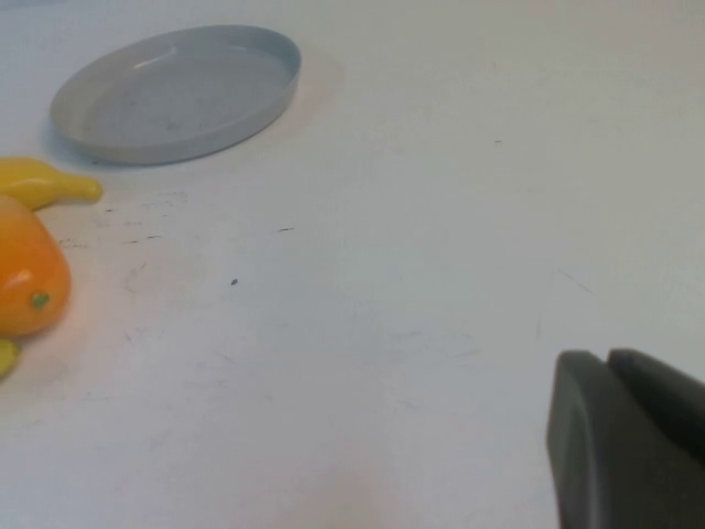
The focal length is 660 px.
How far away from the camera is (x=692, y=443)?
86 millimetres

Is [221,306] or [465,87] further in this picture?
[465,87]

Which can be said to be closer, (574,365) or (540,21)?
(574,365)

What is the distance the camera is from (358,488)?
24.5cm

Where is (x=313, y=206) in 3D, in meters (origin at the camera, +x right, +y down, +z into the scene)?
(-0.017, -0.038, 0.380)

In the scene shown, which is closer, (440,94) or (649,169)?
(649,169)

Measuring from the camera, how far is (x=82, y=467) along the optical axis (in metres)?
0.26

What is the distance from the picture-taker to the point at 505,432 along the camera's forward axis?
25.7 centimetres

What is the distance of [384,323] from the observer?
1.005ft

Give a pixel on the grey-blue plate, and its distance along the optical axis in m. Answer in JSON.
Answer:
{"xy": [177, 93], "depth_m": 0.500}

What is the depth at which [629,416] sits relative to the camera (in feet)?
0.30

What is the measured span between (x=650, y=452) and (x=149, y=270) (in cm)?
30.5

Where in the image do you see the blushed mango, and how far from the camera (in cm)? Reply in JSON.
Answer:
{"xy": [28, 281], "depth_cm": 29.5}

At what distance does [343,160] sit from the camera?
0.41m

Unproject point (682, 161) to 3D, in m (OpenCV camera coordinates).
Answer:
(0.192, -0.063, 0.378)

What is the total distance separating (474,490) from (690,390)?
156mm

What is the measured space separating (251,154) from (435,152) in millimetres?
117

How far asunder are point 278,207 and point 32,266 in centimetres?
13.6

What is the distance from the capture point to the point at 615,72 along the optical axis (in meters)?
0.46
